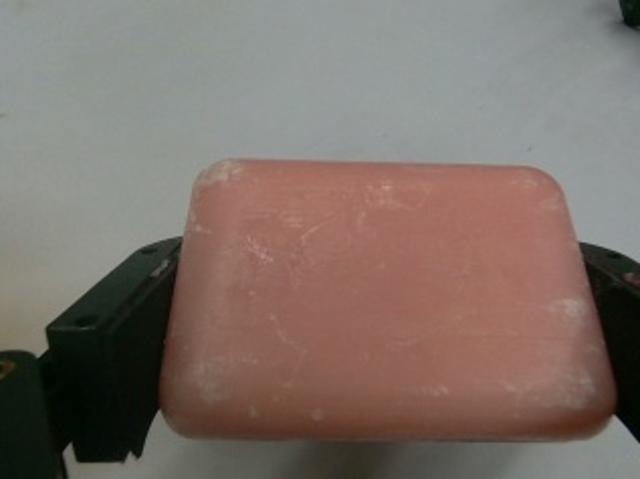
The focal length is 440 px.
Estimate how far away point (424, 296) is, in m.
0.073
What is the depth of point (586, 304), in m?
0.075
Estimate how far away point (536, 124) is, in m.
0.183
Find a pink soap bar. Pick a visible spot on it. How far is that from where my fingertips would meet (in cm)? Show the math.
Where the fingertips would meet: at (366, 265), depth ~ 11.4 cm
Pink soap bar: at (384, 312), depth ~ 7.2 cm
Forward = object depth - fingertip depth = 7.2 - 11.4 = -4.2 cm
Right of the fingertips ~ -0.1 cm
Down from the fingertips ~ 0.5 cm
Total distance = sqrt(forward**2 + right**2 + down**2) = sqrt((-4.2)**2 + (-0.1)**2 + 0.5**2) = 4.2 cm
